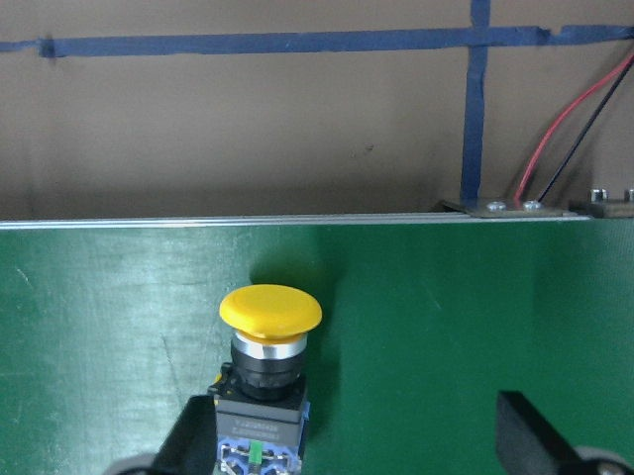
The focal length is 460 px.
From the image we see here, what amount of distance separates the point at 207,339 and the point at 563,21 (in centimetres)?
23.7

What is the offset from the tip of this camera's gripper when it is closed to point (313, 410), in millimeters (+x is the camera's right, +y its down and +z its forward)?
(-14, 20, 45)

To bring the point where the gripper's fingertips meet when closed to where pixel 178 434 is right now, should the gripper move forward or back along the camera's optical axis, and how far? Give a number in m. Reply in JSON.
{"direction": "back", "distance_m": 0.041}

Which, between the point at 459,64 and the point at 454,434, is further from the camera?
the point at 459,64

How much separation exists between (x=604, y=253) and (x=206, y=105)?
20.7cm

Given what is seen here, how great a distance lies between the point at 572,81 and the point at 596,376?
14.9 centimetres

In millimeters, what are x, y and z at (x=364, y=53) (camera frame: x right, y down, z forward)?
(24, -98, 246)

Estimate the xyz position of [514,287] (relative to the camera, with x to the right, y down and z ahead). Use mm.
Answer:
(80, 21, 189)

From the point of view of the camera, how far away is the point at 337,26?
245 mm

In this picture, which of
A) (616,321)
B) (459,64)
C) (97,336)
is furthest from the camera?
(459,64)

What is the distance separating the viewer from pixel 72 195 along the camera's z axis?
27.0cm

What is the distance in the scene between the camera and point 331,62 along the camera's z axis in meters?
0.248

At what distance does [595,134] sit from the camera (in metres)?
0.243

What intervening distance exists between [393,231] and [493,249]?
1.62 inches

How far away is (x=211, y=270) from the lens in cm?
19.9

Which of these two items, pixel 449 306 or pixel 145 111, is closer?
pixel 449 306

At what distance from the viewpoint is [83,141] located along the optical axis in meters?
0.265

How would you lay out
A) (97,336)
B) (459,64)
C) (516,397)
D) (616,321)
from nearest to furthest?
(516,397) → (616,321) → (97,336) → (459,64)

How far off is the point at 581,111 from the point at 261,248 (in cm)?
18.4

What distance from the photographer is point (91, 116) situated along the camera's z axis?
262 millimetres

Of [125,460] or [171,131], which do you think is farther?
[171,131]

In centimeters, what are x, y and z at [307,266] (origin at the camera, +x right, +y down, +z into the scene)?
(-0.5, 1.2, 19.5)

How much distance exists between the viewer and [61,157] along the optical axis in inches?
10.52

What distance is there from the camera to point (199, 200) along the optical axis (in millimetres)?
264

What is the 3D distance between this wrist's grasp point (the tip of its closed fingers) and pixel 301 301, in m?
0.046

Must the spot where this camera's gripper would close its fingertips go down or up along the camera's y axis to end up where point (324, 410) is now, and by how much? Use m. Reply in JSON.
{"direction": "down", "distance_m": 0.019}

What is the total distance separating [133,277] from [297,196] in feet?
0.324
